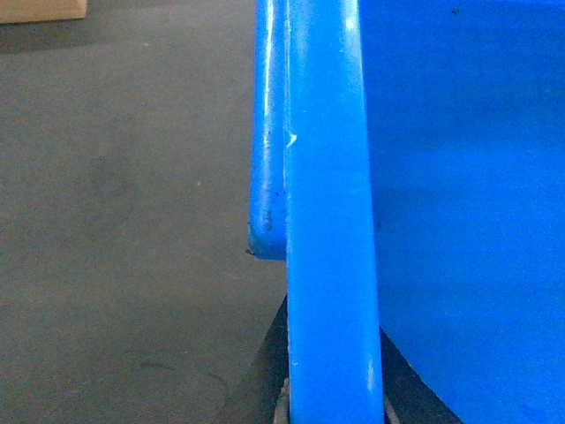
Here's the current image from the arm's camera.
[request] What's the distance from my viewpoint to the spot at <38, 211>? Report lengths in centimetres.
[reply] 45.6 centimetres
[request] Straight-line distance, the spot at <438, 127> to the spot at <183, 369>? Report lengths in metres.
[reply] 0.318 metres
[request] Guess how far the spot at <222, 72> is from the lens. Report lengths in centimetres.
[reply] 62.0 centimetres
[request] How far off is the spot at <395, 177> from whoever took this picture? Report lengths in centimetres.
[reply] 23.3 centimetres
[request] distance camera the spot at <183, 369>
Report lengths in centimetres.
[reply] 35.5 centimetres
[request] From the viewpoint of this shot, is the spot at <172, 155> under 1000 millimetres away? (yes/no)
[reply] yes
